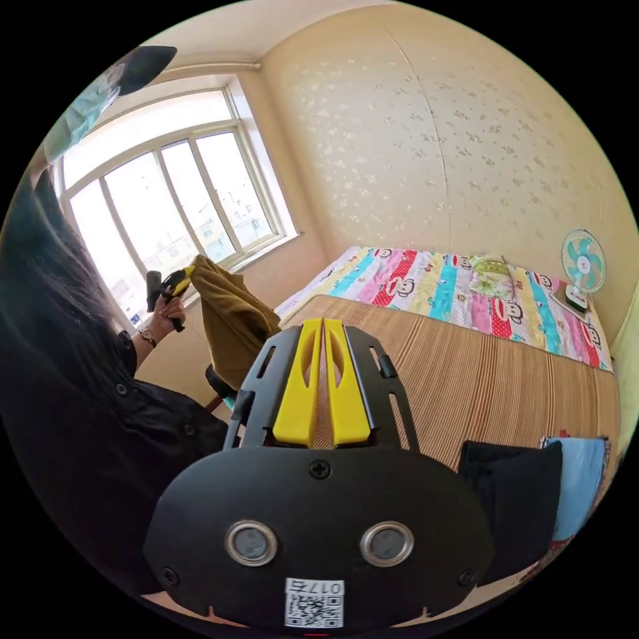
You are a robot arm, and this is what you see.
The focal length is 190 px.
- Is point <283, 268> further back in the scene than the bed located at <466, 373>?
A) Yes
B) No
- A)
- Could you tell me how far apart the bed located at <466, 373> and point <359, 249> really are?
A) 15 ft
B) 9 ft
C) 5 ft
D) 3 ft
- C)
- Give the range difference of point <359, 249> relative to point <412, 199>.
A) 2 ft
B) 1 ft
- A)
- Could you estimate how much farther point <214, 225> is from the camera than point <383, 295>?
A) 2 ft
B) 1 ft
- B)
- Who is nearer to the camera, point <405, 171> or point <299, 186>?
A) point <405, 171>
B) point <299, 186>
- A)
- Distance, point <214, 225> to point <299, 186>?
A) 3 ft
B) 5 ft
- A)
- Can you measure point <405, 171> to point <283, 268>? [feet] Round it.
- 5 ft
